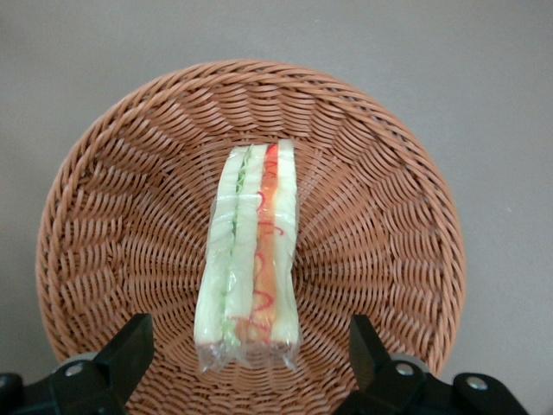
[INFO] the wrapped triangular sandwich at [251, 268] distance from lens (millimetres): 169
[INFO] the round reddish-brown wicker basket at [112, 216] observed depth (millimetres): 262
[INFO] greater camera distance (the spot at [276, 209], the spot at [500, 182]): spot at [500, 182]
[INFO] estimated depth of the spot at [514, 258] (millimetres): 277
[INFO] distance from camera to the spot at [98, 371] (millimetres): 107
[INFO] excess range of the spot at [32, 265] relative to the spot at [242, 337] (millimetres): 137
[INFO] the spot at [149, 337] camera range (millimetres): 147
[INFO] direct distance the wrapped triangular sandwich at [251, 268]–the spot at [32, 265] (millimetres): 239
